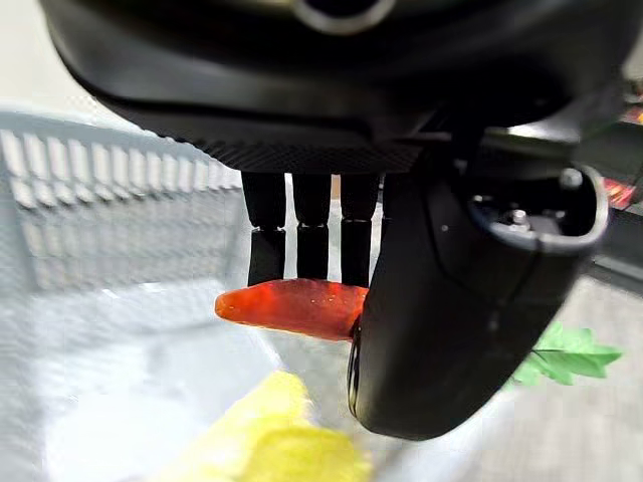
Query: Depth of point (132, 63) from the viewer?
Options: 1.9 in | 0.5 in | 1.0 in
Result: 1.9 in
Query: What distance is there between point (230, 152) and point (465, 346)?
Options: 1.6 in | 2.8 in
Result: 2.8 in
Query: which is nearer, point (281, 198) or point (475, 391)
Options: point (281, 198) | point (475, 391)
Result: point (475, 391)
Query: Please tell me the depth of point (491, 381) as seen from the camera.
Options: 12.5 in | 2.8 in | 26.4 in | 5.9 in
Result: 2.8 in
